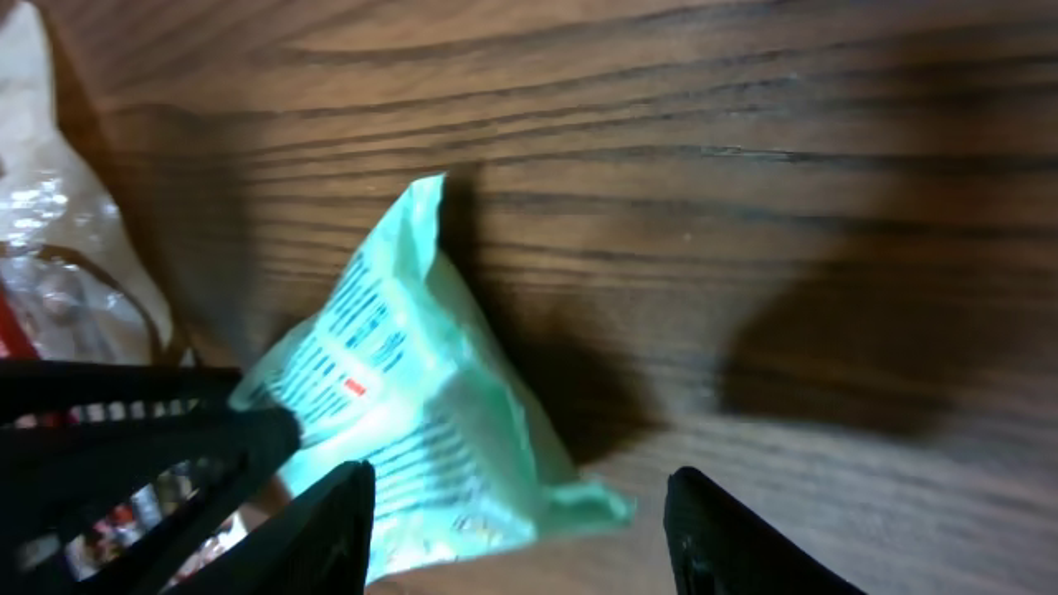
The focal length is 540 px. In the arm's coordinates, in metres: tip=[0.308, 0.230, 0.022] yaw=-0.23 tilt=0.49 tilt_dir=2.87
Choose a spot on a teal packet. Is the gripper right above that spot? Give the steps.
Teal packet: pixel (399, 385)
Spot straight below the gripper: (591, 400)
Offset right in the image ≈ -0.040 m
Offset up in the image ≈ 0.001 m
Image right, in the arm's axes = (cos(yaw), sin(yaw)) = (cos(-0.23), sin(-0.23)) = (0.974, -0.228)
Image up, in the arm's axes = (-sin(yaw), cos(yaw)) = (0.228, 0.974)
Move = offset right · image right + offset up · image up = -0.040 · (0.974, -0.228) + 0.001 · (0.228, 0.974) = (-0.039, 0.010) m
Goal = tip + move = (0.308, 0.230) + (-0.039, 0.010) = (0.269, 0.240) m
Distance to move = √((-0.039)² + 0.010²) = 0.040 m
Lined up (within 0.02 m)? 0.040 ≥ 0.02, so no
